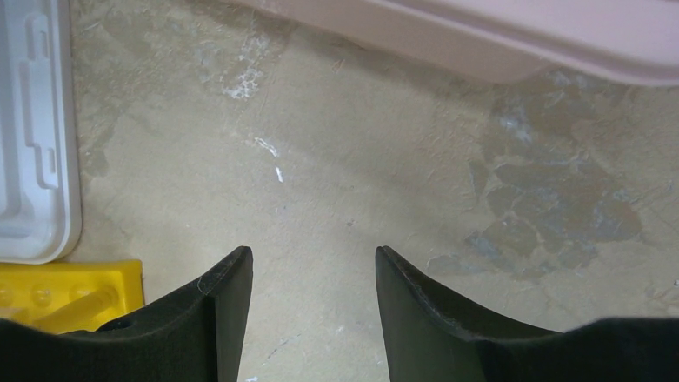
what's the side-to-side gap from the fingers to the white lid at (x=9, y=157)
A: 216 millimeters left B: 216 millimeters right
A
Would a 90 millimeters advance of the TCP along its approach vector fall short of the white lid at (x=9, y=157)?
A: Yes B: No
A
